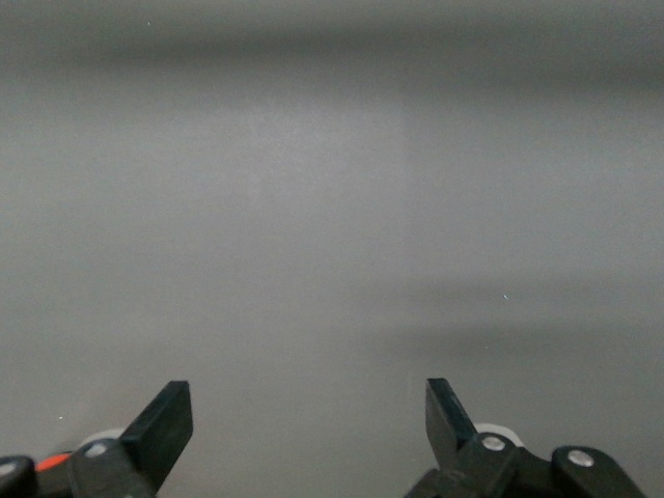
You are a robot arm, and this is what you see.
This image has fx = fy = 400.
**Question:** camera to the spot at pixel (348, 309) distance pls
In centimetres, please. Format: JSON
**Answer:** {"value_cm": 57.8}

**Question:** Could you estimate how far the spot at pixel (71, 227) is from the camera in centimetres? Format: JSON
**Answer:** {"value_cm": 59.8}

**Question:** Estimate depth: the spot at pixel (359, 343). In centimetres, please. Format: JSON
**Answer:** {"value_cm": 58.4}

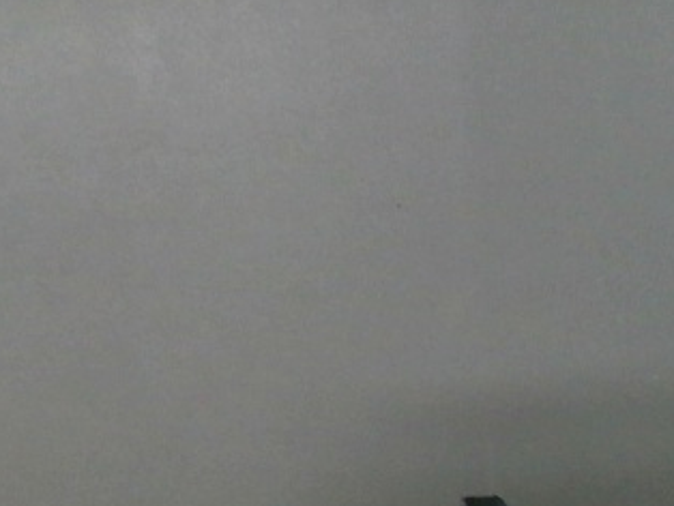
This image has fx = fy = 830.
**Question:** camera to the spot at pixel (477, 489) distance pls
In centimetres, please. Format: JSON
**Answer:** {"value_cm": 56.6}

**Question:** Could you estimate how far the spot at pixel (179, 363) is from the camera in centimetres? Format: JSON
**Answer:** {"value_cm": 56.2}

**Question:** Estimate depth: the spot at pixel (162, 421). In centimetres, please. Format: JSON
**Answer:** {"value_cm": 56.6}

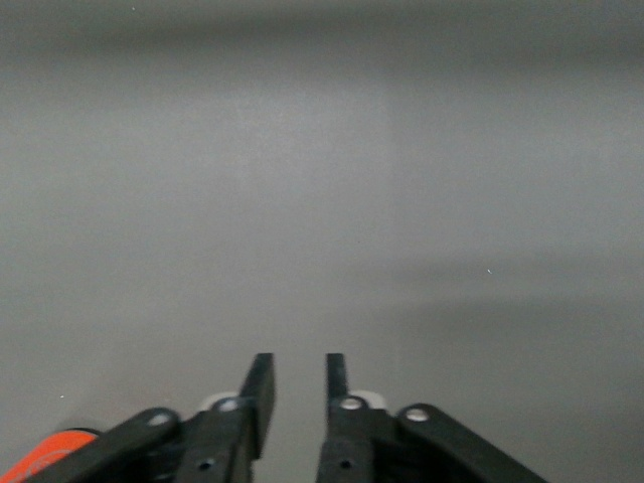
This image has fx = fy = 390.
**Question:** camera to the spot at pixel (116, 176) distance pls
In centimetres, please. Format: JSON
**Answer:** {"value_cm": 57.8}

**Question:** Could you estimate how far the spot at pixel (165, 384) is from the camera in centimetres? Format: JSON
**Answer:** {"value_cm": 63.0}

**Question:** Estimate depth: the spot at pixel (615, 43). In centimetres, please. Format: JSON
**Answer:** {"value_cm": 49.5}

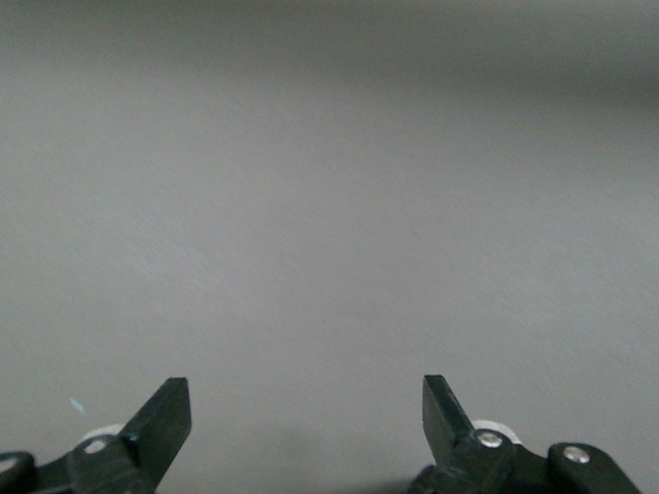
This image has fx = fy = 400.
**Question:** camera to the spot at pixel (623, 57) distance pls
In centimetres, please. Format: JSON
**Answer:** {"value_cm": 34.5}

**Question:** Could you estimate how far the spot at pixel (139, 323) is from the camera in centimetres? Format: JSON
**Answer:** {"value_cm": 28.0}

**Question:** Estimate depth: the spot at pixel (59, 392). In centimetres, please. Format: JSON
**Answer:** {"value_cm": 26.6}

